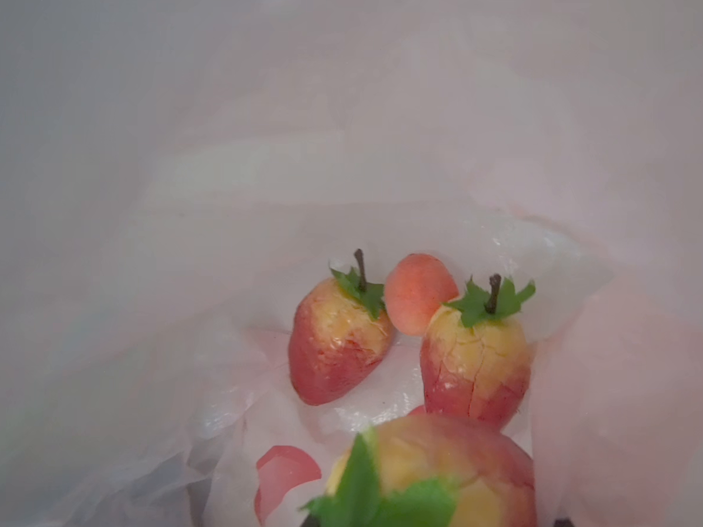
Which side of the image should the plastic bag located at [682, 102] move toward to become horizontally centred? Return JSON.

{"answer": "left"}

left or right: which way does the plastic bag located at [682, 102] go to reach the red-and-yellow strawberry located at [341, 337]? Return JSON.

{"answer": "left"}

is the red-and-yellow strawberry located at [341, 337] less than 100 millimeters across
Return JSON.

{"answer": true}

Assuming the red-and-yellow strawberry located at [341, 337] stays put, should the plastic bag located at [682, 102] be carried down or up in the picture to reach it? Return JSON.

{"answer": "down"}

